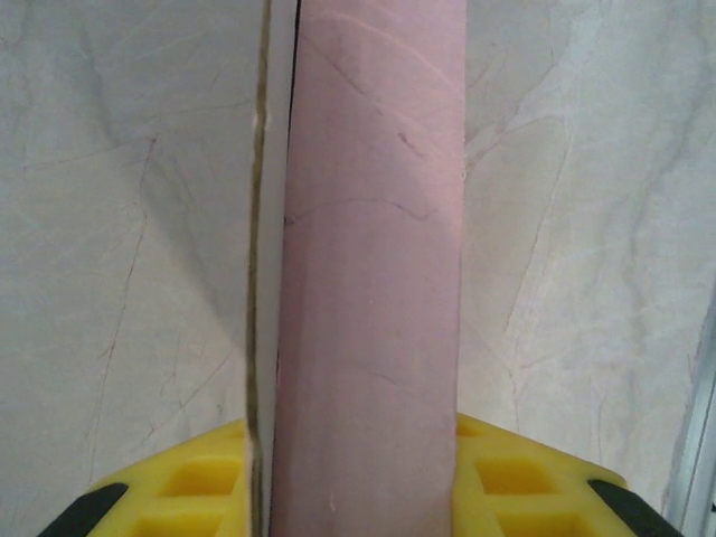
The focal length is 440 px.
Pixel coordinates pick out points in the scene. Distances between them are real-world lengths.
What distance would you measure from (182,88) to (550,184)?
0.186 meters

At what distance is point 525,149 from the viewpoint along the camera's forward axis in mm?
219

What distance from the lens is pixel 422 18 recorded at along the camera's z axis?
70 mm

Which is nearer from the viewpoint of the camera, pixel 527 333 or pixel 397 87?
pixel 397 87

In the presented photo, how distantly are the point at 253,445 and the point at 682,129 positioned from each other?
267 millimetres

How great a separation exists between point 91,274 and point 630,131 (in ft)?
0.894

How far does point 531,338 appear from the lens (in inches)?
8.01

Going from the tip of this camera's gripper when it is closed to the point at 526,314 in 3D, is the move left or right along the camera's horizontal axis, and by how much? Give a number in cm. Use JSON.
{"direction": "right", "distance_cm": 8.1}

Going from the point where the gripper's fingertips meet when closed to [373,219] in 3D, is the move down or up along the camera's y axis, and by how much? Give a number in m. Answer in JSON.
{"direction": "up", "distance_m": 0.042}

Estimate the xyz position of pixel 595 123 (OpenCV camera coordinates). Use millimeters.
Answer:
(126, -76, 225)

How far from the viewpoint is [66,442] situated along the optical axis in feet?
0.593

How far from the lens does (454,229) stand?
0.065 metres

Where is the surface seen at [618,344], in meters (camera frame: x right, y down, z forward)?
(0.126, 0.035, 0.206)

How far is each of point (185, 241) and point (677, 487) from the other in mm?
249

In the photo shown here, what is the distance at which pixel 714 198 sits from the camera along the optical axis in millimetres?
223

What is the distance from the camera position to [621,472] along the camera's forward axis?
7.73 inches

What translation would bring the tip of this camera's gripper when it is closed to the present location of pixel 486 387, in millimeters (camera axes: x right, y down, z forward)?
(60, 18, 105)

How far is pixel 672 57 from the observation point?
0.773ft

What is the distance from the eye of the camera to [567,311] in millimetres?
207

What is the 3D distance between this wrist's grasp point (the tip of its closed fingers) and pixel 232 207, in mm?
139

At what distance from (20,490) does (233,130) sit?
0.177 m

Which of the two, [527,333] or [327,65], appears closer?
[327,65]

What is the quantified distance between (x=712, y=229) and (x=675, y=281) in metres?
0.035

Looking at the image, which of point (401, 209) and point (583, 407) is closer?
point (401, 209)

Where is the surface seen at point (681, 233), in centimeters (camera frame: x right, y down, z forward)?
(16.6, -1.8, 21.9)
